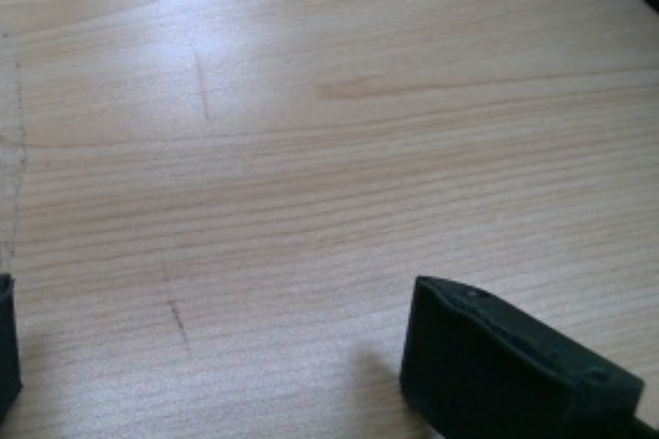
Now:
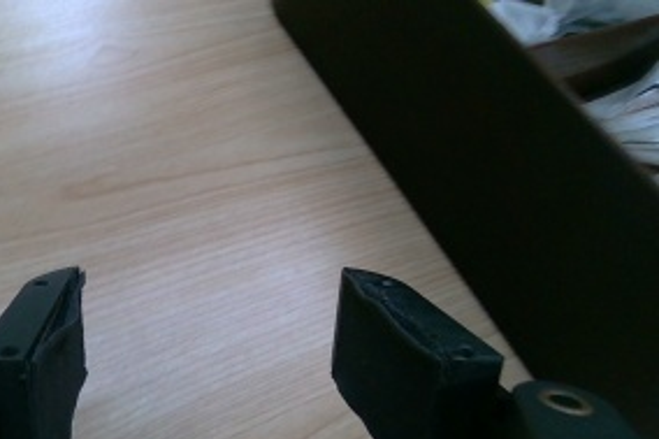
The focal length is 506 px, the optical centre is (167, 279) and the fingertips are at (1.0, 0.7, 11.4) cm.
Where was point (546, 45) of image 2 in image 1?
out of view
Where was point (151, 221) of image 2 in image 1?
[432, 129]
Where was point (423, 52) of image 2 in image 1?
out of view
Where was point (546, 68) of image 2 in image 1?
out of view
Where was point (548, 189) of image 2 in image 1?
out of view
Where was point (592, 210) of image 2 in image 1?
out of view
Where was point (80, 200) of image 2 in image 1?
[342, 100]
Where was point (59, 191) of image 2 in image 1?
[317, 89]
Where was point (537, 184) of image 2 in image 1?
out of view
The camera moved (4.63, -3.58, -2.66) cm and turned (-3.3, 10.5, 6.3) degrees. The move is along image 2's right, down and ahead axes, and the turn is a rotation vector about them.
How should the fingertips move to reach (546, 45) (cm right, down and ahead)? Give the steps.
Same point in image 1: out of view, so can't triangulate
Depth ≈ 15.2 cm
Right of the camera = (x - centre x) × depth / focal length = (546 - 167) × 15.2 / 506 = 11.4 cm
Down from the camera = (y - centre y) × depth / focal length = (45 - 279) × 15.2 / 506 = -7.0 cm
From the fingertips = (right, down, depth) - fingertips = (11.4, -7.0, 15.2) - (1.0, 0.7, 11.4) = (10.4, -7.7, 3.8) cm
Between the fingers? no
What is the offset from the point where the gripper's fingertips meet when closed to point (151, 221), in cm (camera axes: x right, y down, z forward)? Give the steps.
Same point in image 1: (432, 129)
Lens distortion: small
Corrected for the turn = (432, 129) rotated by (3.3, -10.5, -6.3) degrees = (309, 87)
Disparity in x = 309 - 151 = 158 px
Pixels from centre = 309 - 167 = 142 px
Depth = (focal length × move right - pixels from centre × move ahead) / disparity = (506 × 4.63 - 142 × (-2.66)) / 158 = (2342.78 - (-377.72)) / 158 = 2720.5 / 158 = 17.2 cm
Right of the camera = (x - centre x) × depth / focal length = (151 - 167) × 17.2 / 506 = -0.5 cm
Down from the camera = (y - centre y) × depth / focal length = (221 - 279) × 17.2 / 506 = -2.0 cm
From the fingertips = (right, down, depth) - fingertips = (-0.5, -2.0, 17.2) - (1.0, 0.7, 11.4) = (-1.5, -2.7, 5.8) cm
Between the fingers? no
